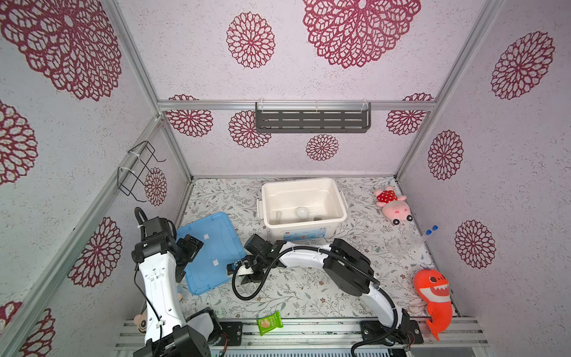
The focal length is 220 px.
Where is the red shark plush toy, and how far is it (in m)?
(431, 285), 0.774 m
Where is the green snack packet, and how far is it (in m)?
(272, 321), 0.768 m
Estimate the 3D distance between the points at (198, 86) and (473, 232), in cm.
118.6
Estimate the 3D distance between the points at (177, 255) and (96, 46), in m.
0.668
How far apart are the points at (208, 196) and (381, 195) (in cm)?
87.9
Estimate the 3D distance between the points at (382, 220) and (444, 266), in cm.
31.0
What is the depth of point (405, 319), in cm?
65.6
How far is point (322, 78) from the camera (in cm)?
88.1
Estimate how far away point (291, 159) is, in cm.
121.0
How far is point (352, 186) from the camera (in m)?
1.203
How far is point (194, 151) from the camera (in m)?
1.153
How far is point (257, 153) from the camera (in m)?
1.168
